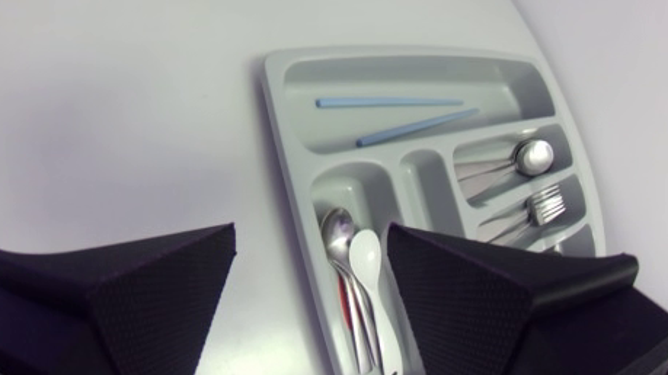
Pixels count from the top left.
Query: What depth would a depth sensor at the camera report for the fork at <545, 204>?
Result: 34 cm or so.
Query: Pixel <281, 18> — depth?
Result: 27 cm from the camera.
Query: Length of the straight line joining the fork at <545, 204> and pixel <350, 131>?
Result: Roughly 27 cm.
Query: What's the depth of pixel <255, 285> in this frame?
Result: 21 cm from the camera.
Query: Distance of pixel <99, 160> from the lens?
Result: Roughly 18 cm.
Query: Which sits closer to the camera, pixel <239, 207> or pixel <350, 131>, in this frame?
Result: Pixel <239, 207> is closest.
